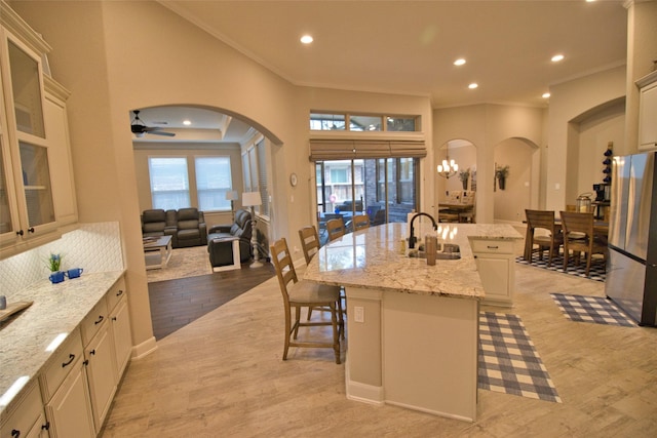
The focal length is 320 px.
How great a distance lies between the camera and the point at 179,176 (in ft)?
31.3

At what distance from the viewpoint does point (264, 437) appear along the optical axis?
1953mm

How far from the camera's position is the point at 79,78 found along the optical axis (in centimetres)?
258

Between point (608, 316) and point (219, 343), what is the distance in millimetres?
4071

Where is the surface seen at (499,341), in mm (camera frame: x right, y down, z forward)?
(1571, 1123, 2908)

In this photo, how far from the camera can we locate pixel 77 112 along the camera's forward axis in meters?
2.60

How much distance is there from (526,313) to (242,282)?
12.8ft

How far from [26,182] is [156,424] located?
1727 millimetres

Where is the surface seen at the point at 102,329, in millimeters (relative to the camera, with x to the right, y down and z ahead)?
(-1520, 745, 2125)

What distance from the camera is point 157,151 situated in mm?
9188

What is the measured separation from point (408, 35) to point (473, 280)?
3.46 m

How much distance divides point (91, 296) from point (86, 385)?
1.80 feet

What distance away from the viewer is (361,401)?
2205 mm

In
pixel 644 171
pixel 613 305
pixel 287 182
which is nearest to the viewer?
pixel 644 171

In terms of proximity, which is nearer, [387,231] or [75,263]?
[75,263]

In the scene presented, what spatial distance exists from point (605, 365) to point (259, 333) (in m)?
3.02

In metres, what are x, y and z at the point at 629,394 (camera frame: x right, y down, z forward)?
(2.08, 1.21, 2.18)

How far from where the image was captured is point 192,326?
3.57m

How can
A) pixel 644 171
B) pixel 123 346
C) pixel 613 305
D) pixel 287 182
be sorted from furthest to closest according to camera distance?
pixel 287 182
pixel 613 305
pixel 644 171
pixel 123 346

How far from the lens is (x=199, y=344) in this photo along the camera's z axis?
3.15 metres

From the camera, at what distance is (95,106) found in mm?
2633

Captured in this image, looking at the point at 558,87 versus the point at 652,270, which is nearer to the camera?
the point at 652,270

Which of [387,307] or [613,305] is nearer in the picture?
[387,307]
